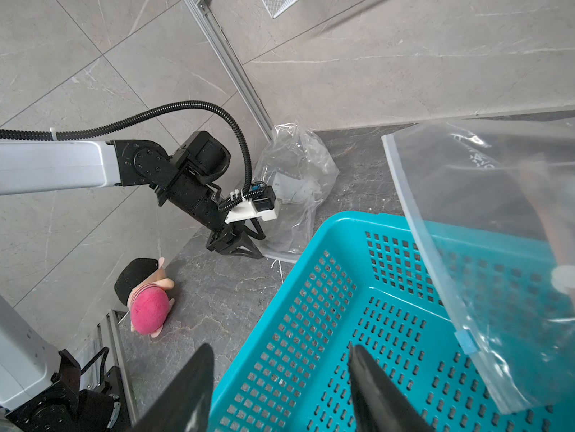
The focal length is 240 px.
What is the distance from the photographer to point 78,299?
0.618 metres

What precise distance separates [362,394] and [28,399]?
0.476m

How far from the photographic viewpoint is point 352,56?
20.55 inches

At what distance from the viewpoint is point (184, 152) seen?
38.7 cm

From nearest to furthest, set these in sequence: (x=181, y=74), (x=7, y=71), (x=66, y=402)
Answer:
(x=66, y=402) < (x=7, y=71) < (x=181, y=74)

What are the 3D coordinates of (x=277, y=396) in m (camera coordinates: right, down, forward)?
(-0.011, 0.185, 0.265)

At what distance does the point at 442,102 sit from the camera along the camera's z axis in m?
0.474

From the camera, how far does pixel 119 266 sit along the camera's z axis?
0.666 m

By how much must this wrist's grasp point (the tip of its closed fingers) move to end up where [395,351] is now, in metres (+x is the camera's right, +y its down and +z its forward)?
(0.120, 0.090, 0.174)

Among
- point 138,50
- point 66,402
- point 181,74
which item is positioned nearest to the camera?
point 66,402

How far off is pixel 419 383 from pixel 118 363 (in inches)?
22.51

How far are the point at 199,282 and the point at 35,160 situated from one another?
1.121 ft

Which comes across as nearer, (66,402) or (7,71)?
(66,402)

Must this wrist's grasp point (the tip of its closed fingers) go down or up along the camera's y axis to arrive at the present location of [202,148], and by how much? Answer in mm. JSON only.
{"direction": "up", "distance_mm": 154}

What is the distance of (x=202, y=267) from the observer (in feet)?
1.868

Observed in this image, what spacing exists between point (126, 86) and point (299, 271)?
0.649 meters

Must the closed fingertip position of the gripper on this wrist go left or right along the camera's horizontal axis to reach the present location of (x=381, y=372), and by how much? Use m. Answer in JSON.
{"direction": "right", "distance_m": 0.030}

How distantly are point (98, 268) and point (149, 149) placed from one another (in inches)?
18.29

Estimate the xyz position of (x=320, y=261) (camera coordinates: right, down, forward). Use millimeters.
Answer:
(40, 51, 294)

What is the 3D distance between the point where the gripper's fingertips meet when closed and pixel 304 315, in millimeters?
195

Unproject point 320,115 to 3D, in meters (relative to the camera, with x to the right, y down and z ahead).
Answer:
(0.094, -0.268, 0.697)

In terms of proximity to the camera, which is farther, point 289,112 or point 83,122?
point 289,112

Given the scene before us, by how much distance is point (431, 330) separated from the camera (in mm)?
264

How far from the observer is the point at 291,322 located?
0.889ft

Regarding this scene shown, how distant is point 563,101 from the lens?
1.207 ft

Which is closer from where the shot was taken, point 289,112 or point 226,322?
point 226,322

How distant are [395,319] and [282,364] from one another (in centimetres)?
14.2
